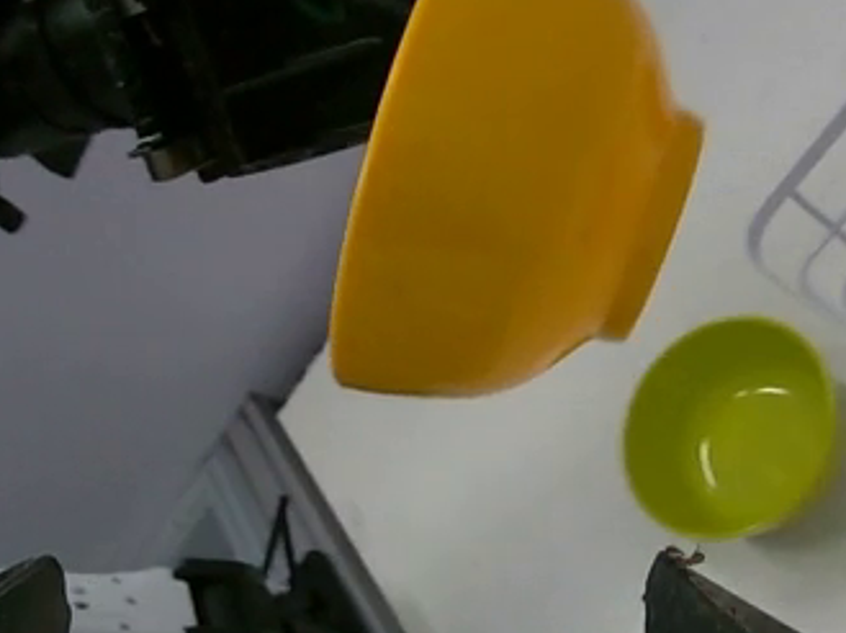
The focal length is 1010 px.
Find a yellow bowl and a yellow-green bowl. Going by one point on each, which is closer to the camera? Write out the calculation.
Yellow bowl: pixel (531, 163), depth ≈ 18.5 cm
Yellow-green bowl: pixel (731, 423), depth ≈ 52.4 cm
Compare the depths: 18.5 < 52.4
Closer: yellow bowl
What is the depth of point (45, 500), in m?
0.89
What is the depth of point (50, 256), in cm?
76.3
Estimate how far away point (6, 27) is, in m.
0.32
